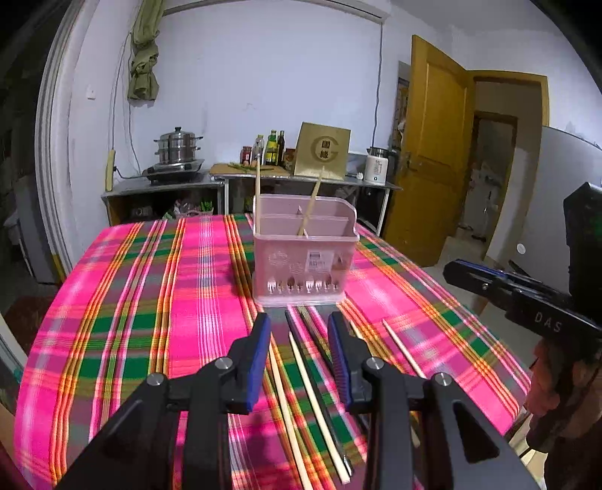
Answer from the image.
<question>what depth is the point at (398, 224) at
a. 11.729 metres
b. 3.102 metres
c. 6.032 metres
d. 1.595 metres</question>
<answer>d. 1.595 metres</answer>
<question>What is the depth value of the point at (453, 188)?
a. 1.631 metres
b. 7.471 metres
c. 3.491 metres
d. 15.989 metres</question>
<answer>a. 1.631 metres</answer>
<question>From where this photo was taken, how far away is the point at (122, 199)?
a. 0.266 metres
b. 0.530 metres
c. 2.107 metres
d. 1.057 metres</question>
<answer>d. 1.057 metres</answer>
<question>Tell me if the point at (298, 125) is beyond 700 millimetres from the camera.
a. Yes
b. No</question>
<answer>a. Yes</answer>
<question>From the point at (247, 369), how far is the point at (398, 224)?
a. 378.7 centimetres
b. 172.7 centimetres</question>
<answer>b. 172.7 centimetres</answer>
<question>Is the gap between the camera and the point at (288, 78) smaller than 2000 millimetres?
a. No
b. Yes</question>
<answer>b. Yes</answer>
